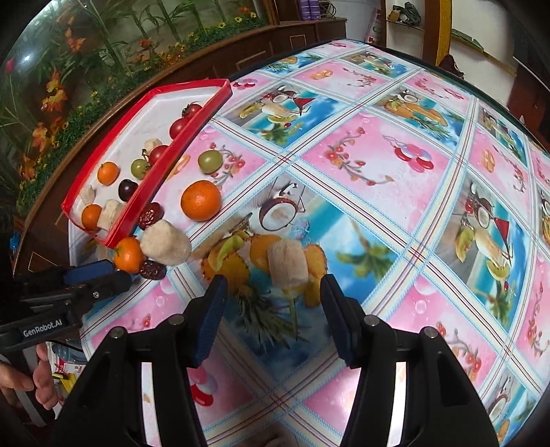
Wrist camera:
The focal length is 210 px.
Of the pair the pale chunk near [287, 263] and the point at [403, 213], the one farther out is the point at [403, 213].
Between the pale chunk near [287, 263] and the point at [241, 348], the distance is three inches.
The estimated depth of the point at [260, 65] from the camera is thirteen inches.
Of the point at [241, 348] and the point at [362, 238], the one farther from the camera is the point at [362, 238].
The point at [266, 343] is at a depth of five inches.
The z-distance from the camera to the point at [352, 286] is five inches.
Measured from the camera, the point at [336, 307] is three inches away.
The actual distance between the point at [336, 307] and the point at [403, 213] is close to four inches.
